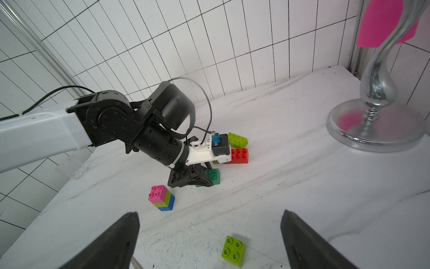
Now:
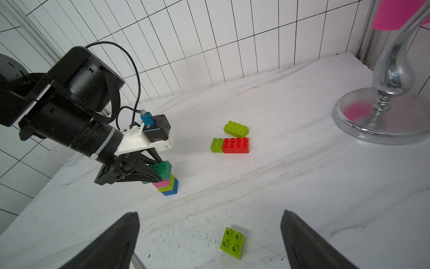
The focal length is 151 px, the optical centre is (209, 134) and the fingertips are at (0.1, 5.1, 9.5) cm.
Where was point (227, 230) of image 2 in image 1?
[228, 238]
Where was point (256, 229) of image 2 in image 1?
[256, 237]
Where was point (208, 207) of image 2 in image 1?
[210, 217]
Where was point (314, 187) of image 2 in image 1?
[311, 194]
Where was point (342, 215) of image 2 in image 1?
[338, 222]
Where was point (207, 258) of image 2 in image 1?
[210, 267]
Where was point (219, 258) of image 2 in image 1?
[221, 266]
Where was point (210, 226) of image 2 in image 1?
[212, 235]
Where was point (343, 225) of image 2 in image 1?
[338, 231]
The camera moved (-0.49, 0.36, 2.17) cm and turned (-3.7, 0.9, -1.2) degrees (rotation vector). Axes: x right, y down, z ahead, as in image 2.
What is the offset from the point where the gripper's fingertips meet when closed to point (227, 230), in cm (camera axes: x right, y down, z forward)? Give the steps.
Same point in image 1: (228, 238)
Lens distortion: small
Without the rotation = (228, 238) rotated by (3.7, -0.9, 1.2) degrees = (223, 224)
Parallax in y = 224 - 230 = -6 px, too small to triangulate
Depth ~ 25.4 cm
Right of the camera ~ 3.2 cm
Down from the camera ~ 15.1 cm
Offset = (right, down, depth) - fingertips = (3.2, 15.1, 25.4) - (0.1, 5.1, 9.5) = (3.1, 10.0, 15.9) cm
Between the fingers? no
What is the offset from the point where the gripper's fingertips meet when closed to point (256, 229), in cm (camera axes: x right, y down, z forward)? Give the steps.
Same point in image 1: (256, 237)
Lens distortion: small
Without the rotation = (256, 237) rotated by (3.7, -0.9, 1.2) degrees = (250, 224)
Parallax in x = 250 - 256 = -6 px, too small to triangulate
Depth ~ 26.0 cm
Right of the camera ~ 8.2 cm
Down from the camera ~ 15.3 cm
Offset = (right, down, depth) - fingertips = (8.2, 15.3, 26.0) - (0.1, 5.1, 9.5) = (8.1, 10.2, 16.5) cm
Between the fingers? no
